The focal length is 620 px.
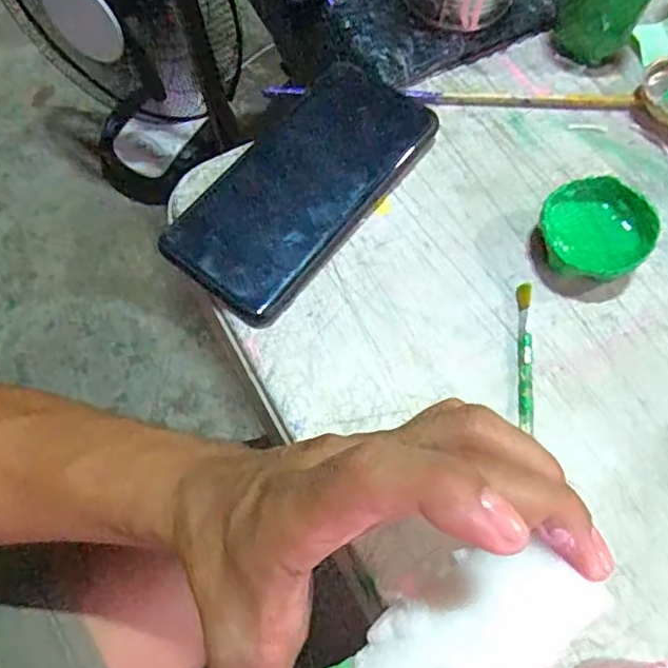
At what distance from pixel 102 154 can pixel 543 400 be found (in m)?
1.261

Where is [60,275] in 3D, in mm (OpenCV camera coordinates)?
(-534, -115, 1186)

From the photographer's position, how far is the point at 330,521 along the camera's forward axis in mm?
181

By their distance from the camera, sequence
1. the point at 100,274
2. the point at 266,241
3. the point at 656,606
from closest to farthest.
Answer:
the point at 656,606, the point at 266,241, the point at 100,274

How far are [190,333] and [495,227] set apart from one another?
87.9 cm

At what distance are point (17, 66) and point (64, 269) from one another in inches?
21.29

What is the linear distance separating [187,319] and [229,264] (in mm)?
878

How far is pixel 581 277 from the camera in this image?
322 mm

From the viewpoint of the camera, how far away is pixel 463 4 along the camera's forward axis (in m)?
0.371

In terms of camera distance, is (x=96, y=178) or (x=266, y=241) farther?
(x=96, y=178)

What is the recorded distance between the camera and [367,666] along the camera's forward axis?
211mm

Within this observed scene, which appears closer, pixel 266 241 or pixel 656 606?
pixel 656 606

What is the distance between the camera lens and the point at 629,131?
373 mm

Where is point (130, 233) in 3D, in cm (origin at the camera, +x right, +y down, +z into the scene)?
(-41.7, -20.6, 124.6)

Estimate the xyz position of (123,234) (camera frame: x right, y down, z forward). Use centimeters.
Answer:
(-43.0, -20.4, 124.6)

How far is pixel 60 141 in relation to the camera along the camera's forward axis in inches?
53.04

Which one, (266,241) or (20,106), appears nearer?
(266,241)

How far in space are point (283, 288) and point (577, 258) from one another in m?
0.147

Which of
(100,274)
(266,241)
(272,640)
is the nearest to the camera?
(272,640)

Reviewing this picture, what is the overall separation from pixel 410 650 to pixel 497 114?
0.981 feet

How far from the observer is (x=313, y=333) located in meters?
0.315

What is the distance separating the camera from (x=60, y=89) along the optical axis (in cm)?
131.9

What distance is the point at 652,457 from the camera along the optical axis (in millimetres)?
297
